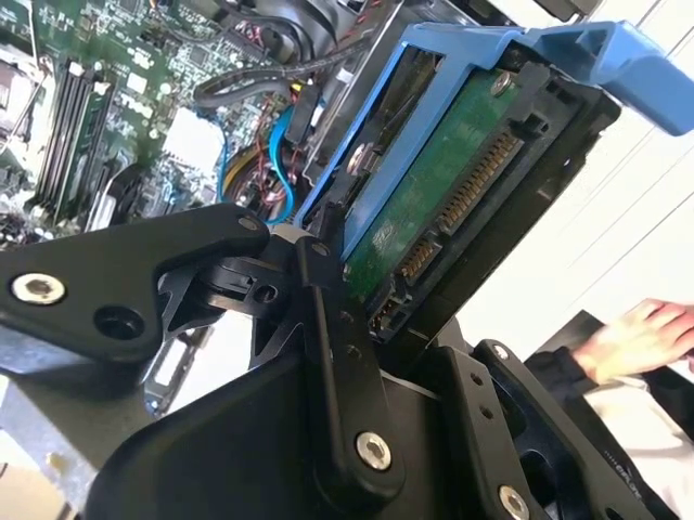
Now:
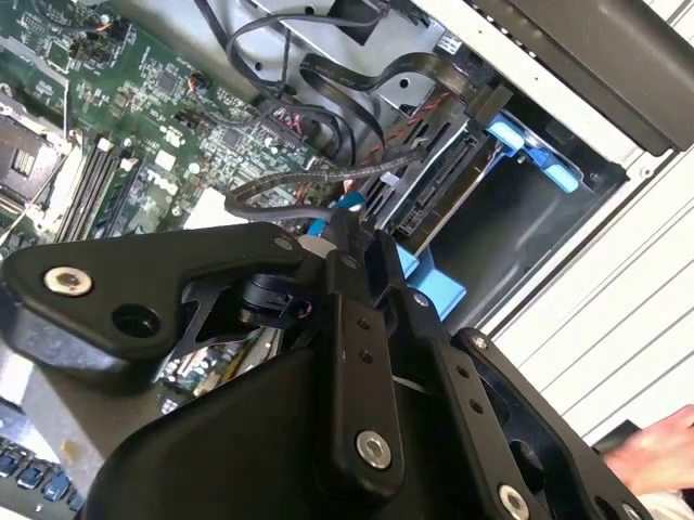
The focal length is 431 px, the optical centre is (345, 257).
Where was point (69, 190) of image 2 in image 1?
[48, 119]
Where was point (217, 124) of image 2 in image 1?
[182, 42]
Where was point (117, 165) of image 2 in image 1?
[91, 89]
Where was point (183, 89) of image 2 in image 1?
[145, 8]
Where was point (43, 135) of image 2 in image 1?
[15, 64]
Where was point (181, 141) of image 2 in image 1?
[150, 62]
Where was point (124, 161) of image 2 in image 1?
[97, 85]
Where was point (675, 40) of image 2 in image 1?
out of view
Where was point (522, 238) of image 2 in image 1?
hidden
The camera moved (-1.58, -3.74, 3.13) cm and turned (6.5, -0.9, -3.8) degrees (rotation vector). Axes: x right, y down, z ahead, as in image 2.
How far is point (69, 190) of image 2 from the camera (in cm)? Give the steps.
In image 1: (48, 119)
Lens distortion: small
Corrected for the turn = (48, 119) rotated by (-6.5, 0.9, 3.8) degrees = (75, 154)
Shift in y = 154 − 190 = -36 px
Pixels from centre = 154 − 257 = -103 px
Depth = (focal length × move down − pixels from centre × move ahead) ÷ shift = (431 × (-3.74) − (-103) × 3.13) ÷ (-36) = (-1611.94 − (-322.39)) ÷ (-36) = -1289.55 ÷ (-36) = 35.8 cm
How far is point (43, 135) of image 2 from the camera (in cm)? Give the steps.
In image 1: (15, 64)
Lens distortion: small
Corrected for the turn = (15, 64) rotated by (-6.5, 0.9, 3.8) degrees = (51, 102)
Shift in y = 102 − 135 = -33 px
Pixels from centre = 102 − 257 = -155 px
Depth = (focal length × move down − pixels from centre × move ahead) ÷ shift = (431 × (-3.74) − (-155) × 3.13) ÷ (-33) = (-1611.94 − (-485.15)) ÷ (-33) = -1126.79 ÷ (-33) = 34.1 cm
